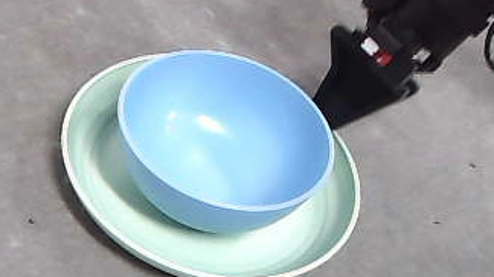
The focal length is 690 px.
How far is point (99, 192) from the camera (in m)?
0.43
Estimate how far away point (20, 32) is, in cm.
52.6
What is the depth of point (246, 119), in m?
0.47
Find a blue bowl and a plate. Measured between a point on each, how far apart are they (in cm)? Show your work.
Blue bowl: pixel (229, 145), depth ≈ 47.7 cm
Plate: pixel (270, 254), depth ≈ 43.2 cm
Difference across the image ≈ 7.8 cm
Depth difference = 47.7 − 43.2 = 4.5 cm
Distance = √(difference across the image² + depth difference²) = √(7.8² + 4.5²) = 9.0 cm
